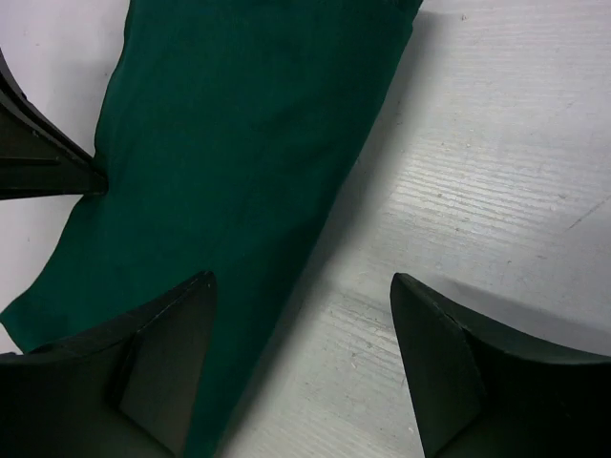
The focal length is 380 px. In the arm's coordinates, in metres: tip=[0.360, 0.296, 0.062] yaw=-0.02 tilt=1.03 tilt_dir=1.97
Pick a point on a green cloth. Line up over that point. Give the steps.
Green cloth: at (242, 104)
Going straight down, the gripper lands at: (357, 267)
Offset right in the picture ~ -0.048 m
Offset up in the picture ~ 0.084 m
Picture right, in the arm's axes = (cos(yaw), sin(yaw)) = (cos(-0.02), sin(-0.02)) = (1.000, -0.020)
Picture up, in the arm's axes = (-sin(yaw), cos(yaw)) = (0.020, 1.000)
Move = offset right * picture right + offset up * picture up = -0.048 * (1.000, -0.020) + 0.084 * (0.020, 1.000) = (-0.046, 0.085) m
New position = tip + move = (0.360, 0.296) + (-0.046, 0.085) = (0.314, 0.381) m
Length of the move = sqrt((-0.046)**2 + 0.085**2) = 0.097 m
Lined up before moving (within 0.02 m)? 0.097 >= 0.02, so no
